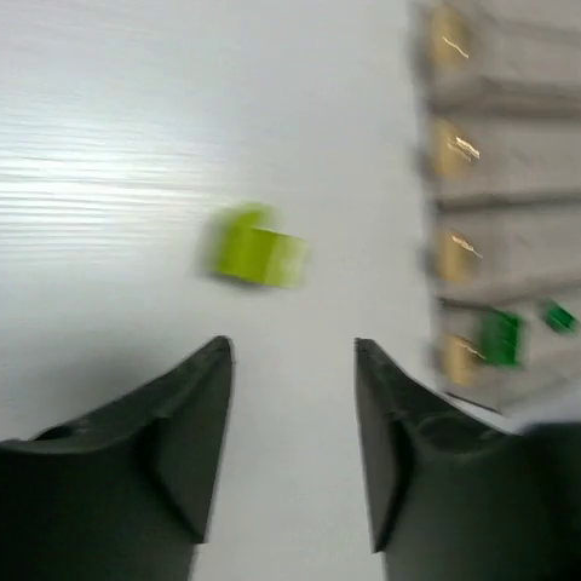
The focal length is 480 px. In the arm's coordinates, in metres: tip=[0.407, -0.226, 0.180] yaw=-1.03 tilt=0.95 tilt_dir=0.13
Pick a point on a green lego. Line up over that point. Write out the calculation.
Green lego: pixel (500, 326)
Spot straight below the gripper: (175, 311)
Error right in the image ≈ 0.230 m
Error up in the image ≈ -0.017 m
Image right, in the arm's axes = (cos(yaw), sin(yaw)) = (cos(-1.03), sin(-1.03)) = (0.515, -0.857)
Image up, in the arm's axes = (-sin(yaw), cos(yaw)) = (0.857, 0.515)
Move = error right × image right + error up × image up = 0.230 × (0.515, -0.857) + (-0.017) × (0.857, 0.515) = (0.104, -0.206) m
Target = tip + move = (0.407, -0.226) + (0.104, -0.206) = (0.511, -0.432) m
Distance to move = √(0.104² + (-0.206)²) = 0.231 m
Lined up before moving (within 0.02 m)? 0.231 ≥ 0.02, so no
